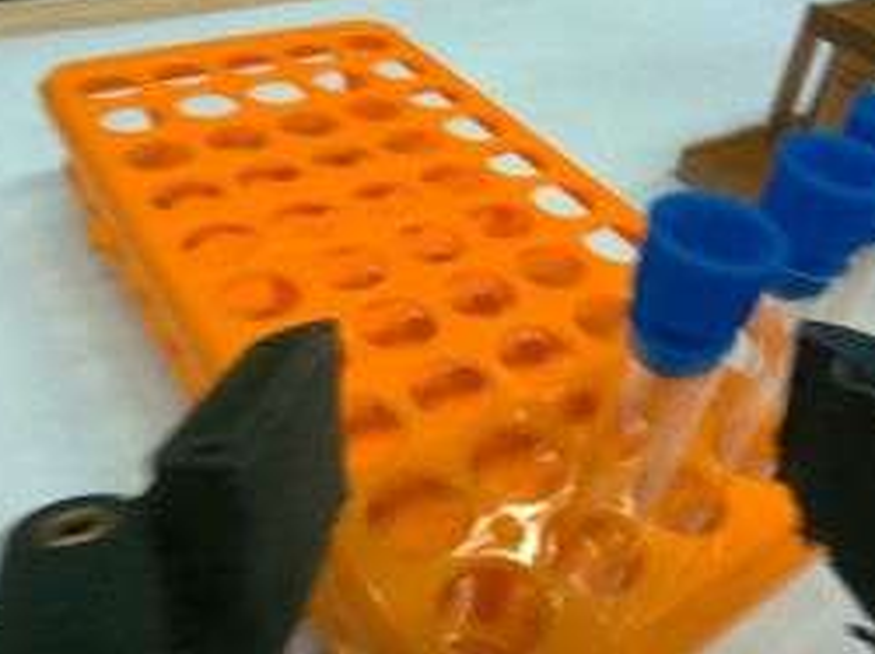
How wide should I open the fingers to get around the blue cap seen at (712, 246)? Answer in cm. 1.4
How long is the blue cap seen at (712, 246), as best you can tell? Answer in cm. 2.2
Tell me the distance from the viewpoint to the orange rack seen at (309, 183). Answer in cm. 20.7
